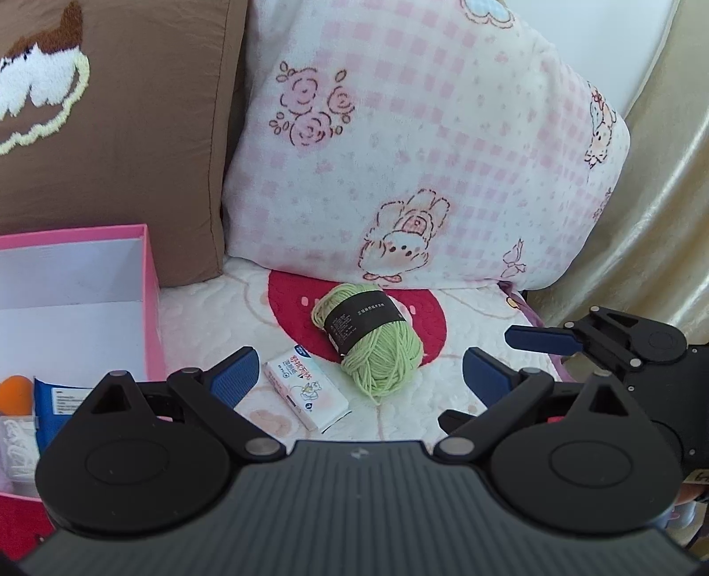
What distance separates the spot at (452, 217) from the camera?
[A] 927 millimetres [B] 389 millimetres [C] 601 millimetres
B
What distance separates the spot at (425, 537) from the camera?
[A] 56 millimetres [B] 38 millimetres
B
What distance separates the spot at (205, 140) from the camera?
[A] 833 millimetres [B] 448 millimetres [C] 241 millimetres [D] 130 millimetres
C
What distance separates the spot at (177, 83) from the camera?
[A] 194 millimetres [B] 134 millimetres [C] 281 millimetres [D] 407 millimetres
A
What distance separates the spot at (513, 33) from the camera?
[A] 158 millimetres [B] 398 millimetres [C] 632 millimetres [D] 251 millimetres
D
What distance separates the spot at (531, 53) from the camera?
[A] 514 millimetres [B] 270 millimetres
B
